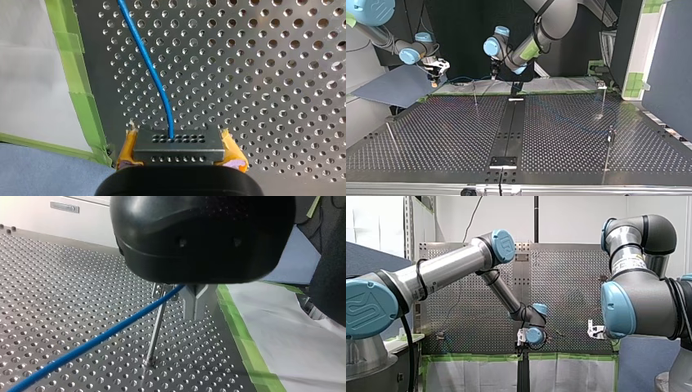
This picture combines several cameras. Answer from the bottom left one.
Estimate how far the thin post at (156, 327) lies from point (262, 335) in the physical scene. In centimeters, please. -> 27.0
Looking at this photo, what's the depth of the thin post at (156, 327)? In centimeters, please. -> 31.7
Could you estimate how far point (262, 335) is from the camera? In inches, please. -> 19.6
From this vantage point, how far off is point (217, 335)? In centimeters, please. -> 44.8
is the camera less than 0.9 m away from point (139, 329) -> Yes
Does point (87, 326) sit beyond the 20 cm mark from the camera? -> Yes
